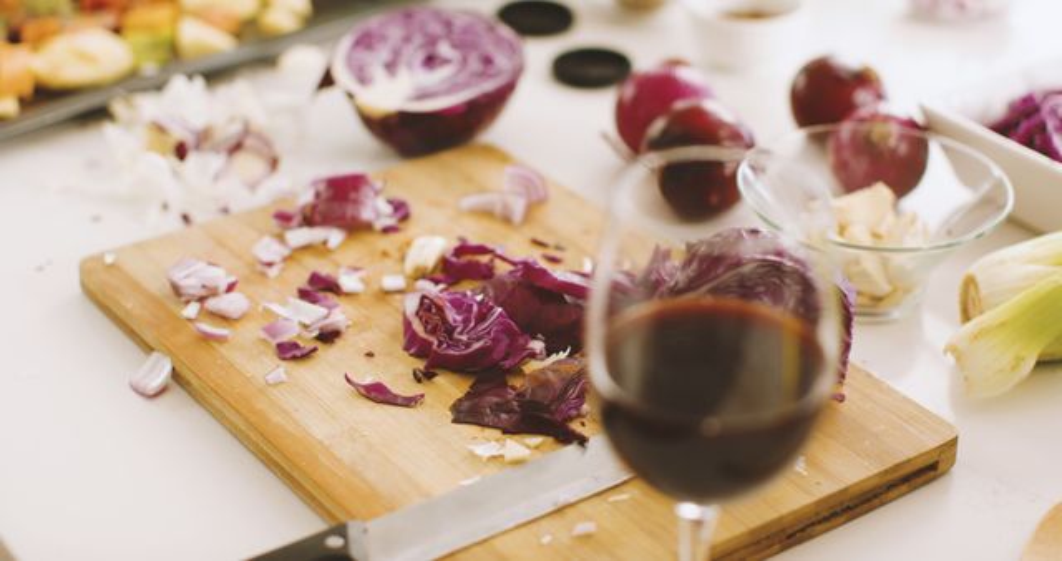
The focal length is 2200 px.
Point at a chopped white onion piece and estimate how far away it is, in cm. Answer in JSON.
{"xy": [496, 204], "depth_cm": 122.8}
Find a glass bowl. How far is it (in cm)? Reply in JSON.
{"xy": [880, 239], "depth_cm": 115.0}
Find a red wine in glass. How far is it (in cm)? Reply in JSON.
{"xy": [709, 392], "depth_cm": 86.1}
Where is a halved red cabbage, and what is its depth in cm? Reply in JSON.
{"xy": [749, 278], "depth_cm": 96.9}
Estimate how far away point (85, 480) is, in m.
1.05
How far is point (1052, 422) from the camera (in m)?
1.08
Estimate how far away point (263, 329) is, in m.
1.12
